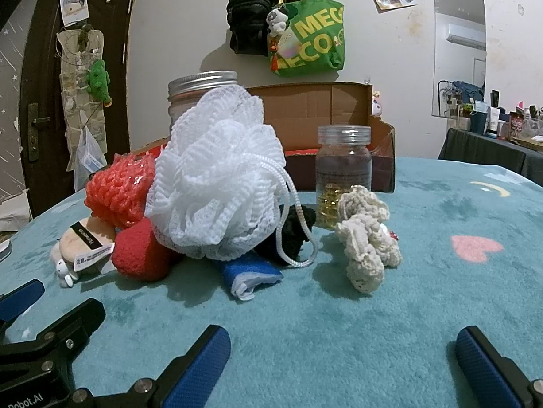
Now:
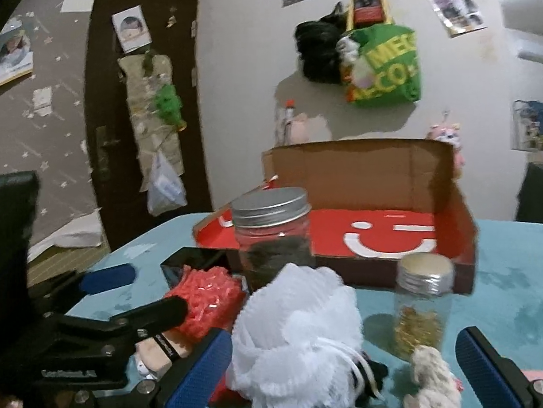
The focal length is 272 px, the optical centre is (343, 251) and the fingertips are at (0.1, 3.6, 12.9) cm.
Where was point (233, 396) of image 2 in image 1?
[155, 256]
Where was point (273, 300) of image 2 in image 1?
[204, 110]
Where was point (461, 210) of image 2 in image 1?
[376, 122]
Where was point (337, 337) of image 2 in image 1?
[262, 154]
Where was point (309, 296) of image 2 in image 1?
[238, 114]
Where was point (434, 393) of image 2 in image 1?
[367, 216]
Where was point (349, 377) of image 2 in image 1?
[274, 196]
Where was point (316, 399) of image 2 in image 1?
[239, 201]
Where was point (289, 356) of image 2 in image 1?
[214, 154]
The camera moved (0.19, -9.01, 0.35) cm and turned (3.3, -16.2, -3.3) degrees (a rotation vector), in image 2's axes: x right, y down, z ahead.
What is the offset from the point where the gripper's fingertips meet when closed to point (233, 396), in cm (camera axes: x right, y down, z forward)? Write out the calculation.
Match in image 1: (155, 256)
Lens distortion: too large to triangulate
Estimated depth ~ 15.9 cm
Right of the camera ~ -7.7 cm
Down from the camera ~ 10.1 cm
Offset = (right, down, depth) - fingertips = (-7.7, 10.1, 15.9) - (0.1, 3.6, 12.9) = (-7.8, 6.5, 3.0) cm
If I closed now, would that point be between the fingertips? no
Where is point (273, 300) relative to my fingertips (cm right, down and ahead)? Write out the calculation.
Match in image 1: (204, 110)
Lens distortion: too large to triangulate
Estimated depth ~ 12.2 cm
Right of the camera = (x - centre x) * depth / focal length = (273 - 343) * 12.2 / 272 = -3.1 cm
Down from the camera = (y - centre y) * depth / focal length = (300 - 251) * 12.2 / 272 = 2.2 cm
Offset = (right, down, depth) - fingertips = (-3.1, 2.2, 12.2) - (0.1, 3.6, 12.9) = (-3.2, -1.4, -0.7) cm
If I closed now, would that point be between the fingertips? maybe
